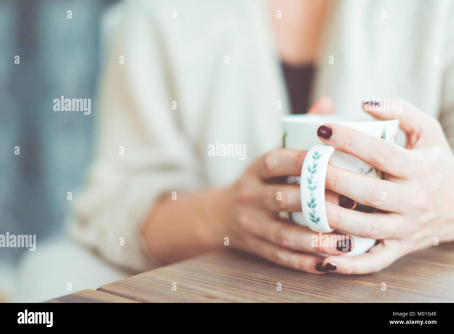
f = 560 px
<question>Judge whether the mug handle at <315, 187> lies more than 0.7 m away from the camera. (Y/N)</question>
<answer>N.</answer>
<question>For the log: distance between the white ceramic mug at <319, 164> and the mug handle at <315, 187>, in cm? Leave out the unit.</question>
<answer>1.6</answer>
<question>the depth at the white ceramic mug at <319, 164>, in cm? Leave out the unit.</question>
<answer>39.4</answer>
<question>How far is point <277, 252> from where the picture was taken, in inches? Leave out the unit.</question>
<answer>18.2</answer>
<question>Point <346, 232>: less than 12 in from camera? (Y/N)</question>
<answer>N.</answer>
